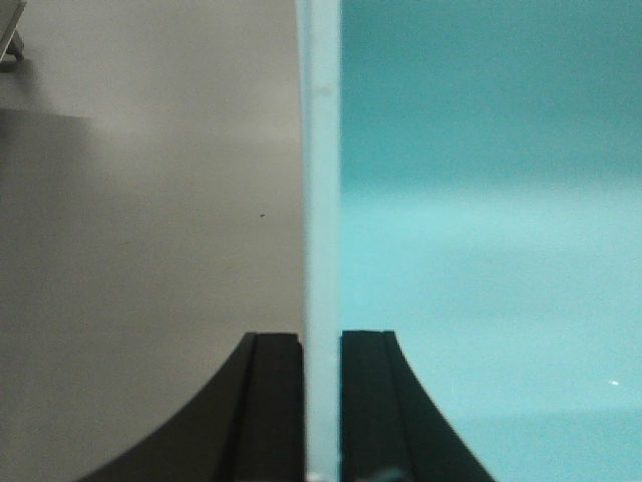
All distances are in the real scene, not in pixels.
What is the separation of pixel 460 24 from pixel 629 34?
0.211ft

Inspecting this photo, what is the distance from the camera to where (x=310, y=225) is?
0.093m

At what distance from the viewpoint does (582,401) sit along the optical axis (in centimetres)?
19.2

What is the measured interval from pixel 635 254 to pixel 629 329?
0.096 feet

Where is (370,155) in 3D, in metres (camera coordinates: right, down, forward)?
(0.027, -0.028, 0.221)

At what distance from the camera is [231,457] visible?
73 millimetres

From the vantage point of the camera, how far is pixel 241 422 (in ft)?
0.266

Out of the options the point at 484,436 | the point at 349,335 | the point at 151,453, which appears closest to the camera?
the point at 151,453

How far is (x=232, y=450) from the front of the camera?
73 millimetres

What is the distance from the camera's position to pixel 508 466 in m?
0.190

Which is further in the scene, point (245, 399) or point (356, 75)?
point (356, 75)

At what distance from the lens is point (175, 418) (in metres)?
0.080

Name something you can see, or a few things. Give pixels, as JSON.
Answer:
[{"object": "bin", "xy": [491, 250]}]

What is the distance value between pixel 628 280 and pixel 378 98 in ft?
0.396

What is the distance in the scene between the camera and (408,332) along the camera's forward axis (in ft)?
0.677

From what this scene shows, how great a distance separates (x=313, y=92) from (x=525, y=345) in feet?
0.490

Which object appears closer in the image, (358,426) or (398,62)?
(358,426)

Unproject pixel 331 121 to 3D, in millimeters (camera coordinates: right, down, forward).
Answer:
(4, -18, 93)
